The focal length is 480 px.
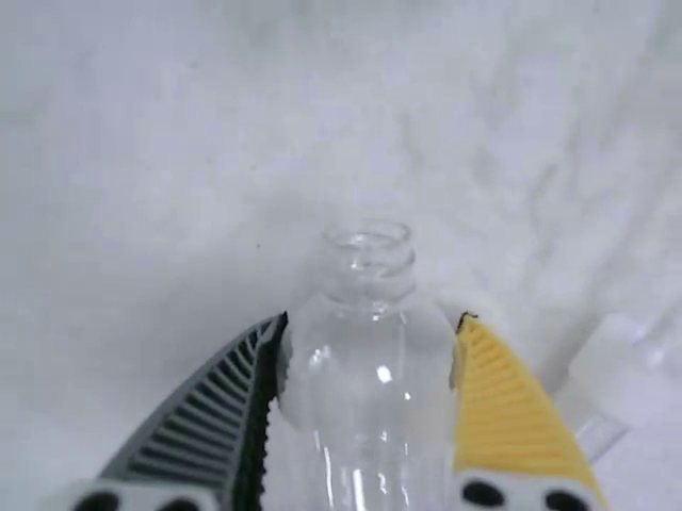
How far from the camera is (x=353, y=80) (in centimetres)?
11.3

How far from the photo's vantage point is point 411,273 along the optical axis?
132 mm

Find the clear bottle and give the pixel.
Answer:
[367,373]

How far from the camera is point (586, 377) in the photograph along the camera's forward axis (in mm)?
134

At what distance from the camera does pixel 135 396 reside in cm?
14.6

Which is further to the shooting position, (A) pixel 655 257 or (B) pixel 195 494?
(A) pixel 655 257

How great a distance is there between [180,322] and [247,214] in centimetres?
3.8

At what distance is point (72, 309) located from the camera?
137mm

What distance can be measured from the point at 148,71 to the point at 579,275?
120 mm

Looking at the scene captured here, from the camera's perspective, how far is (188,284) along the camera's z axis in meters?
0.13

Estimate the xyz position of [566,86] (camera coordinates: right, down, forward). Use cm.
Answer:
(5.2, -3.9, 11.1)

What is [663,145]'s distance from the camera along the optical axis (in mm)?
115

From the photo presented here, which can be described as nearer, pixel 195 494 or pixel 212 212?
pixel 195 494

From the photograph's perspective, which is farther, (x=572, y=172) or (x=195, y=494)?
(x=572, y=172)

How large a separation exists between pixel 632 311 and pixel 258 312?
101 millimetres

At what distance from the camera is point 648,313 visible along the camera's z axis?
0.422 ft

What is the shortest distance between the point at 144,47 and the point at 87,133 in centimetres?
2.6

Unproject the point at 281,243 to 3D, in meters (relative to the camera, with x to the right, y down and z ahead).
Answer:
(-0.016, -0.004, 0.129)
